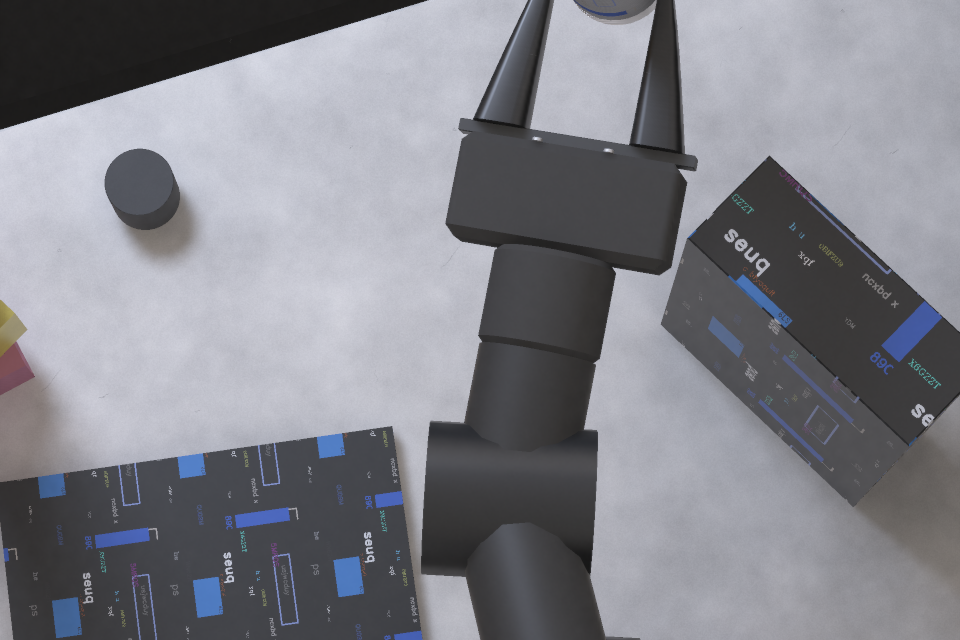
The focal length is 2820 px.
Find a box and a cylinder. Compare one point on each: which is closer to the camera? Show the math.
Box: pixel (813, 331), depth ≈ 139.1 cm
Cylinder: pixel (142, 189), depth ≈ 158.9 cm
Depths: 139.1 < 158.9
Answer: box
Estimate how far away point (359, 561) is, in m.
1.57
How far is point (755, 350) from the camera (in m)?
1.48
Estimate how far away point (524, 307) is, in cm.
128.7
